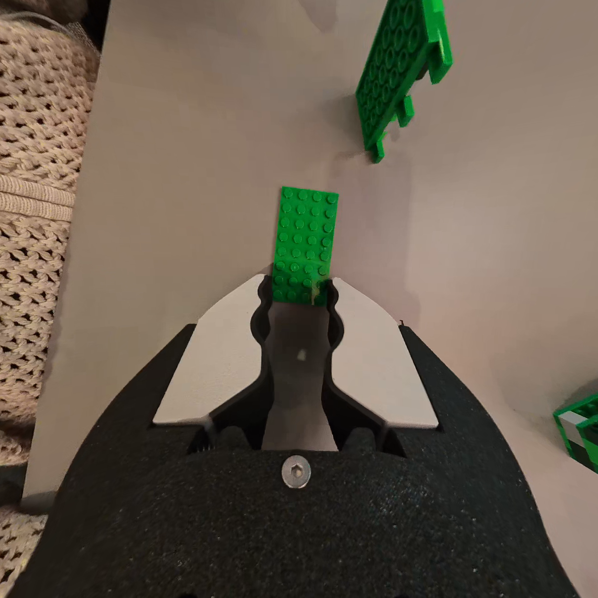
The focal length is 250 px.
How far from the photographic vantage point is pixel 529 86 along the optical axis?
0.468 ft

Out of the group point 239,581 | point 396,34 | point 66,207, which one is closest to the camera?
point 239,581

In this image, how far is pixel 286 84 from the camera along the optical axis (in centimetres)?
13.8

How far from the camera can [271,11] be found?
0.135 meters

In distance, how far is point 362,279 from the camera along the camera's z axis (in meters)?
0.147

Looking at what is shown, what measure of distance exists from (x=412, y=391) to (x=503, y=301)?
0.124 metres

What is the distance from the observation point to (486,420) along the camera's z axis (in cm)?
6.3

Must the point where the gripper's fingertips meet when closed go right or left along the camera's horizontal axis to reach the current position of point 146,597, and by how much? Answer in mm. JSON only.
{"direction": "left", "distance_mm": 22}

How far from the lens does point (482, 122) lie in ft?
0.470

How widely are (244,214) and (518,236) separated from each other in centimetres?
16.1

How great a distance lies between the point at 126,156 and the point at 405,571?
19.1 centimetres

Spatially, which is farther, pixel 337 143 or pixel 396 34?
pixel 337 143

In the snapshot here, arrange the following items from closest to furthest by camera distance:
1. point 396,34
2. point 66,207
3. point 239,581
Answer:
point 239,581, point 396,34, point 66,207

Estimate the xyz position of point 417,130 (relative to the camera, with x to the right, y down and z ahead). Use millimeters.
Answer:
(67, -96, 142)

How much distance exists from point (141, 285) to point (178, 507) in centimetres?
12.7

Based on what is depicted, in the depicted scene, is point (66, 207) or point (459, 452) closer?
point (459, 452)

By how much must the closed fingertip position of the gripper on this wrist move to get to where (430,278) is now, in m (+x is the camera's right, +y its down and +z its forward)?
(0.078, -0.002, 0.005)

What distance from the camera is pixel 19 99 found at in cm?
12.0

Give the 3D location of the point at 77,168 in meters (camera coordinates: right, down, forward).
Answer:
(-0.123, -0.072, 0.139)

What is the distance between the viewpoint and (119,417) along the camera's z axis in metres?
0.062

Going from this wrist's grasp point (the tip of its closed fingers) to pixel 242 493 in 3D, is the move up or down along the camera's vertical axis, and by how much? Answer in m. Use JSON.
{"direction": "down", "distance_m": 0.046}

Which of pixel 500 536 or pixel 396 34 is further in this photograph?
pixel 396 34

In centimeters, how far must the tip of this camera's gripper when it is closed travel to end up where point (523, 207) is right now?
13.9

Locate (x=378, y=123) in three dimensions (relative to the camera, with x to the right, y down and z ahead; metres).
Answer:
(0.039, -0.086, 0.123)

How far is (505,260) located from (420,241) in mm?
53

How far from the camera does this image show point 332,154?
14.2 cm

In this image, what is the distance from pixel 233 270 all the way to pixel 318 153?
82mm
